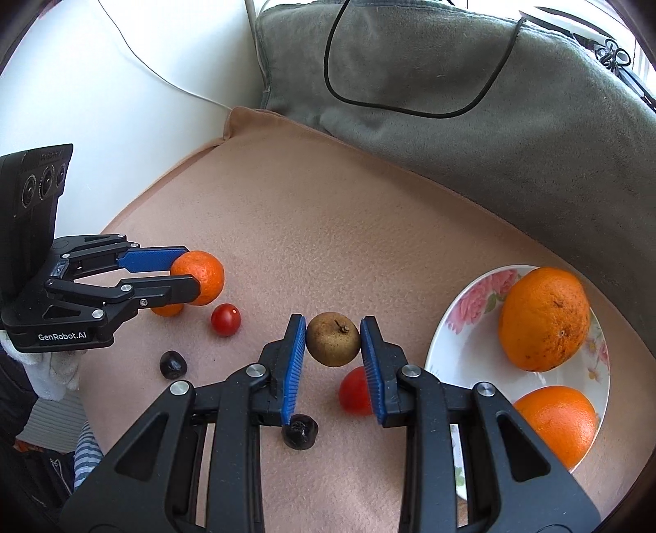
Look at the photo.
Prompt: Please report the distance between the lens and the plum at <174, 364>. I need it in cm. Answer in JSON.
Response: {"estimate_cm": 16}

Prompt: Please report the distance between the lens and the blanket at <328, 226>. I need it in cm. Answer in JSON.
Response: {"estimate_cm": 23}

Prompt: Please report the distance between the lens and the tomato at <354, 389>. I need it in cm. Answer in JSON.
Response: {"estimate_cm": 13}

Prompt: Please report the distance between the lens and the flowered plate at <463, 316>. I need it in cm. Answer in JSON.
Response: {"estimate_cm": 15}

